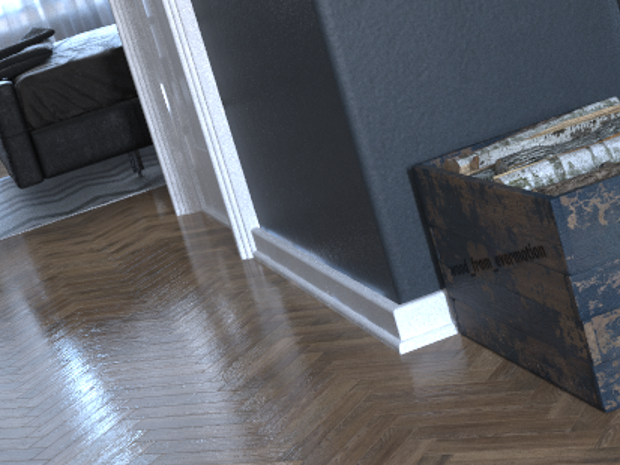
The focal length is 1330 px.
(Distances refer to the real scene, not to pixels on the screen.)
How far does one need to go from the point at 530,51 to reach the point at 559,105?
0.12m

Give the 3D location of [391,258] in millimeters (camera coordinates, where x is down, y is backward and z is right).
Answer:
(47, -2434, 147)

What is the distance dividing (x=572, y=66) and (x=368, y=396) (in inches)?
28.9

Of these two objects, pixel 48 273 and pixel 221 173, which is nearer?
pixel 221 173

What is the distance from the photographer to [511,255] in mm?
2063

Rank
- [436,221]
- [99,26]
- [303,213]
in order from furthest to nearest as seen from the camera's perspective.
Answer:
[99,26], [303,213], [436,221]

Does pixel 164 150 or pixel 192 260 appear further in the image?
pixel 164 150

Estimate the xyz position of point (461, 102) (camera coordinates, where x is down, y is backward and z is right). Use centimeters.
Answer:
(-24, -243, 28)

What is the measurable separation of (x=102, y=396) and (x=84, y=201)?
2.71 meters

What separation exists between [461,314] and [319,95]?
19.4 inches

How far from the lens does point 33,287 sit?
397cm

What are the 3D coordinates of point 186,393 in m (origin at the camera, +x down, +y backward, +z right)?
(0.31, -2.56, -0.24)

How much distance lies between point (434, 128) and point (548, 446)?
74cm

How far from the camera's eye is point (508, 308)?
7.07ft

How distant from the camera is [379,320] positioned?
2544mm

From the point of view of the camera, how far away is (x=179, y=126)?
14.1 feet

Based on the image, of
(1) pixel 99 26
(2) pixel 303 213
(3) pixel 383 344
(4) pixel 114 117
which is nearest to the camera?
(3) pixel 383 344

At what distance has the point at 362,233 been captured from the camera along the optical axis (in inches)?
100

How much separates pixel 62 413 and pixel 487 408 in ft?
3.21

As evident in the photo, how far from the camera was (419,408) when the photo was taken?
215 centimetres

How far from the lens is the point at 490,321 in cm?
226

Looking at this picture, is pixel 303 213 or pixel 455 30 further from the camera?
pixel 303 213

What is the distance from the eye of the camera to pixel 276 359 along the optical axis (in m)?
2.61
